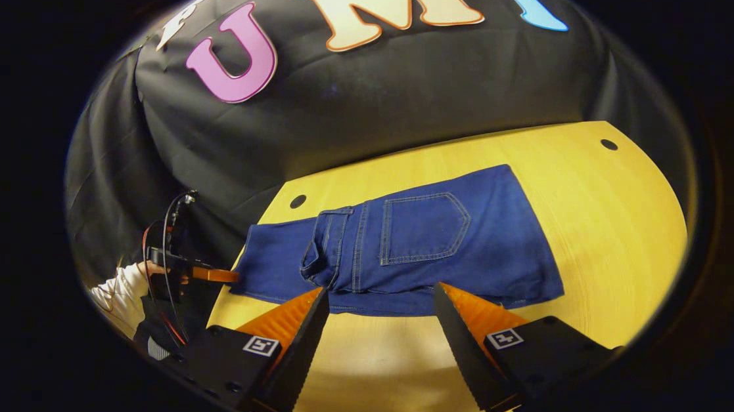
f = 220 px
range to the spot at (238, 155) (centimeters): 57.4
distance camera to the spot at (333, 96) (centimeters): 41.6
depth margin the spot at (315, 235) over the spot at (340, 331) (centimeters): 10.1
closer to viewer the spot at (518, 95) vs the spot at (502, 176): spot at (502, 176)
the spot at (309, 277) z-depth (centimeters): 27.5
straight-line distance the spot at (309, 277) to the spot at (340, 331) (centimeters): 10.1
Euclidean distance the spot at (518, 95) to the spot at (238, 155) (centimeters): 80.7
